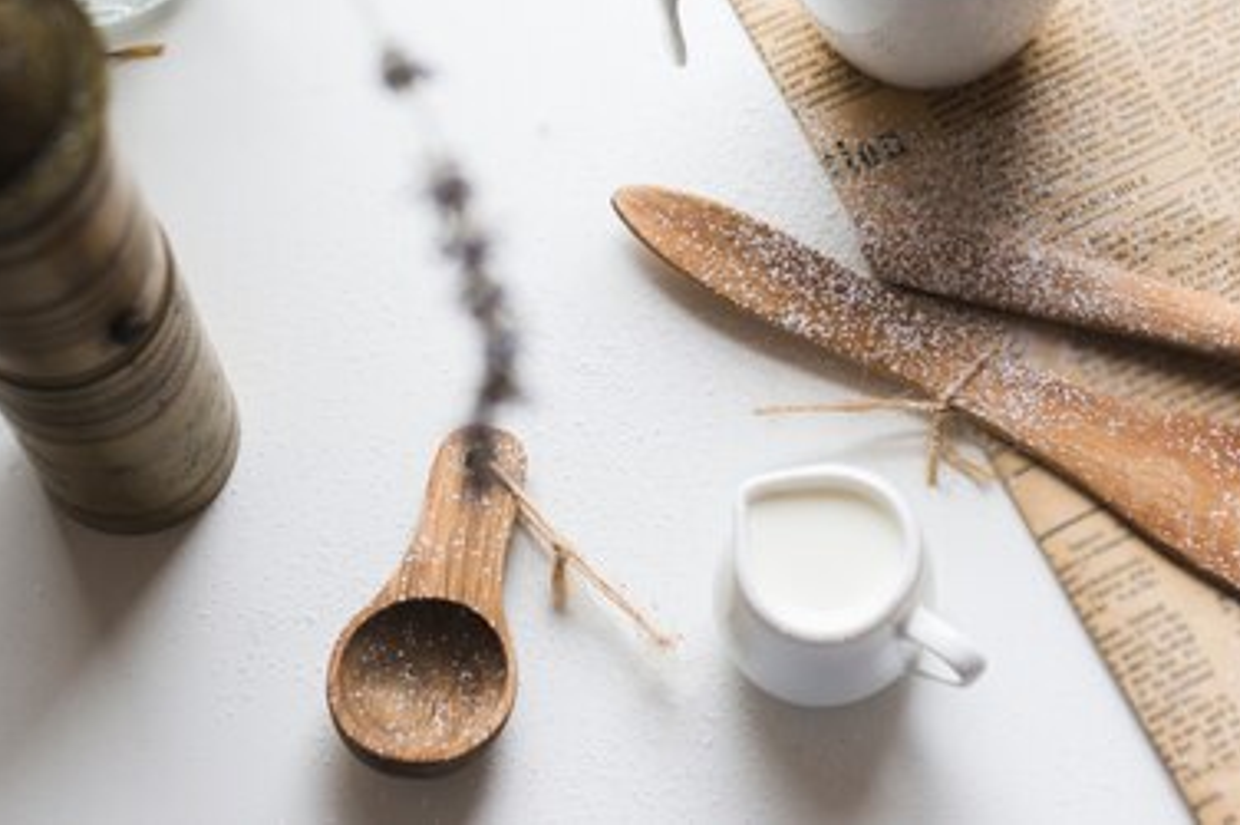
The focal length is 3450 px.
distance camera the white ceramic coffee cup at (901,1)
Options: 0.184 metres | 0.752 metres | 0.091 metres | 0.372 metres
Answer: 0.752 metres
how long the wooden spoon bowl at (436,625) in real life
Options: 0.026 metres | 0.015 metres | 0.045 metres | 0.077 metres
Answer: 0.077 metres
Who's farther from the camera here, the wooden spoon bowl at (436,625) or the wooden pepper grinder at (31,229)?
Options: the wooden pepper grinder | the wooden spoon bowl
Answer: the wooden spoon bowl
